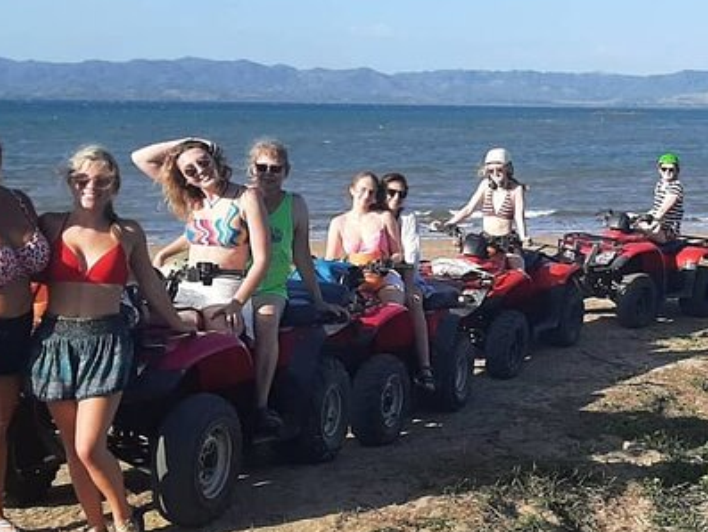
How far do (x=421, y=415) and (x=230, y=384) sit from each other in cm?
246

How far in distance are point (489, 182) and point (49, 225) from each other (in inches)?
232

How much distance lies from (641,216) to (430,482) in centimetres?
646

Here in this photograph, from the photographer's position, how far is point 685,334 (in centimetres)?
1183

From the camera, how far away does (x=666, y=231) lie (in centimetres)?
1267

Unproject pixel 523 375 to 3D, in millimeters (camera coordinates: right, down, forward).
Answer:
(1292, 837, 9959)

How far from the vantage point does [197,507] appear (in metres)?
6.05

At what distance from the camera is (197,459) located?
5.98m

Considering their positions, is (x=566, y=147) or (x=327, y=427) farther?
(x=566, y=147)

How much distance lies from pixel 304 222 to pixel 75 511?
187 cm

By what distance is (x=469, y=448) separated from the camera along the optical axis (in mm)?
7699

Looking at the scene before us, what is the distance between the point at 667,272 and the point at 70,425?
26.4ft

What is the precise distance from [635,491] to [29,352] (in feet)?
10.8

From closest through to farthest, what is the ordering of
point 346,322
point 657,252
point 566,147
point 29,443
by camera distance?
point 29,443
point 346,322
point 657,252
point 566,147

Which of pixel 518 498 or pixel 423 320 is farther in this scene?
pixel 423 320

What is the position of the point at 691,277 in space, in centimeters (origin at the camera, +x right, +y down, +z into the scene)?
(327, 11, 1258)

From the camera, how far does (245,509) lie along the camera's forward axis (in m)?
6.49

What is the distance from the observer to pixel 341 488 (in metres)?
6.88

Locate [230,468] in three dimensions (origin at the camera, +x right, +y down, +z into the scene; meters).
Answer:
(-0.58, 0.96, 6.28)

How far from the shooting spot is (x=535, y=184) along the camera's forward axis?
126 ft

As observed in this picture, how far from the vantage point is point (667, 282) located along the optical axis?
41.1 ft

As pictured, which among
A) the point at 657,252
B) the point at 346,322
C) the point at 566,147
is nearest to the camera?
the point at 346,322

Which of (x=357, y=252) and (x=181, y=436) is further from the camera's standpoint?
(x=357, y=252)
